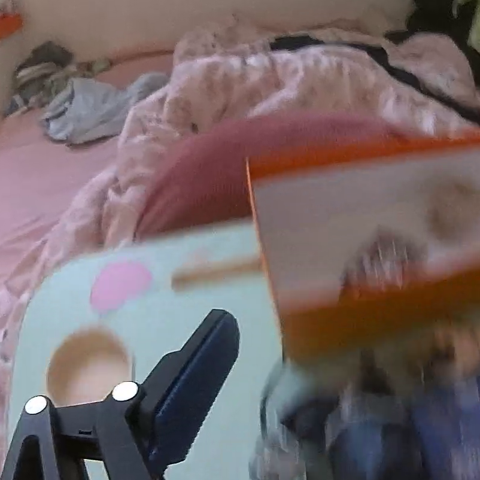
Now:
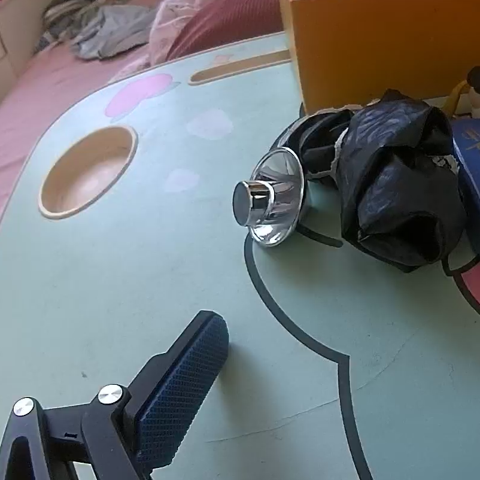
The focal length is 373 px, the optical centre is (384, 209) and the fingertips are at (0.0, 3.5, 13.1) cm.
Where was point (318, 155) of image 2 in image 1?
[311, 434]
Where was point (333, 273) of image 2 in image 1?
out of view
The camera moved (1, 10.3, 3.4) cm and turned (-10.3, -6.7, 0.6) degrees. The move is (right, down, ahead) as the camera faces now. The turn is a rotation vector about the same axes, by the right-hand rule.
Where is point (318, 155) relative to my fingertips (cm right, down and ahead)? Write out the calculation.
Match in image 1: (311, 434)
Lens distortion: too large to triangulate
Estimated depth ≈ 13.6 cm
Right of the camera = (x - centre x) · depth / focal length = (318 - 384) · 13.6 / 373 = -2.4 cm
Down from the camera = (y - centre y) · depth / focal length = (155 - 209) · 13.6 / 373 = -2.0 cm
From the fingertips = (right, down, depth) - fingertips = (-2.4, -2.0, 13.6) - (0.0, 3.5, 13.1) = (-2.4, -5.5, 0.5) cm
Is that point where the fingertips would close? no
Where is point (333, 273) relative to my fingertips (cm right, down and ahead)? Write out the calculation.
Match in image 1: out of view, so can't triangulate
Estimated depth ≈ 13.0 cm
Right of the camera = (x - centre x) · depth / focal length = (333 - 384) · 13.0 / 373 = -1.8 cm
Down from the camera = (y - centre y) · depth / focal length = (273 - 209) · 13.0 / 373 = 2.2 cm
From the fingertips = (right, down, depth) - fingertips = (-1.8, 2.2, 13.0) - (0.0, 3.5, 13.1) = (-1.8, -1.3, -0.1) cm
Is that point where the fingertips would close? maybe
